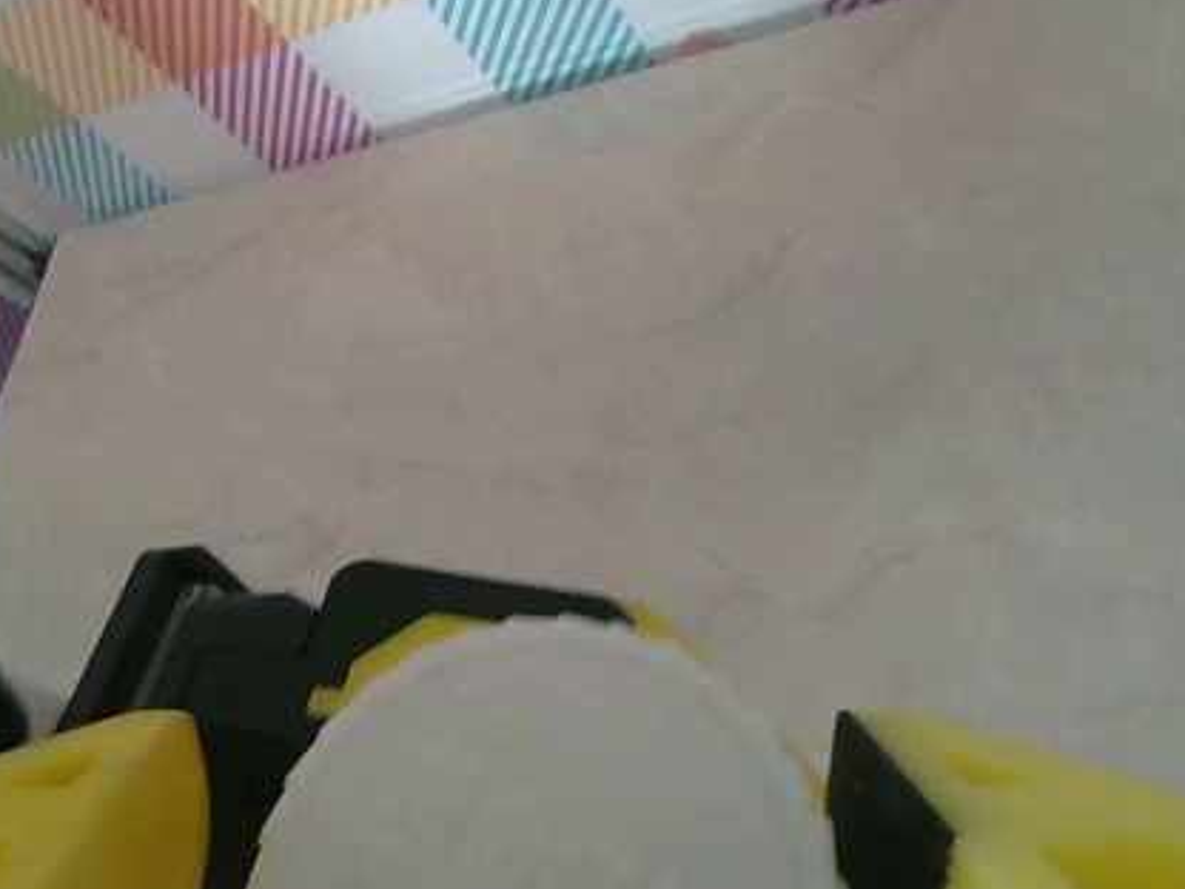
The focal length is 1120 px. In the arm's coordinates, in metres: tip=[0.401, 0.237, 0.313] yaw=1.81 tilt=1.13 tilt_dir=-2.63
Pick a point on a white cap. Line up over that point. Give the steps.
White cap: at (542, 827)
Spot straight below the gripper: (517, 768)
Gap right in the picture ≈ 0.009 m
Gap up in the picture ≈ -0.007 m
Picture right, in the arm's axes = (cos(yaw), sin(yaw)) = (cos(1.81), sin(1.81)) = (-0.237, 0.972)
Picture up, in the arm's axes = (-sin(yaw), cos(yaw)) = (-0.972, -0.237)
Move = gap right * picture right + gap up * picture up = 0.009 * (-0.237, 0.972) + (-0.007) * (-0.972, -0.237) = (0.005, 0.010) m
Target = tip + move = (0.401, 0.237) + (0.005, 0.010) = (0.406, 0.247) m
Distance to move = sqrt(0.005^2 + 0.010^2) = 0.011 m
Lined up before moving (within 0.02 m)? 0.011 < 0.02, so yes
